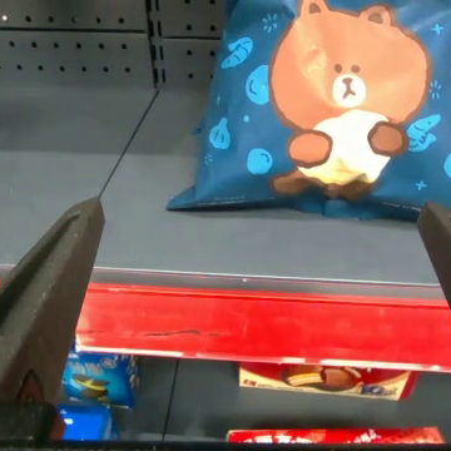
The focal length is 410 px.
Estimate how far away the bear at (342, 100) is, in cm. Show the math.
True size: about 8.3 cm
Edges: (270, 94), (421, 107)
Size in pixels = sqrt((421 - 270)^2 + (107 - 94)^2) = 152 px
Distance = focal length * true size / size in pixels = 410 * 8.3 / 152 = 22.4 cm
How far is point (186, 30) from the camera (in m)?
0.476
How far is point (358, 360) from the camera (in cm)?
23.4
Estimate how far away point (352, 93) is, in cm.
22.5
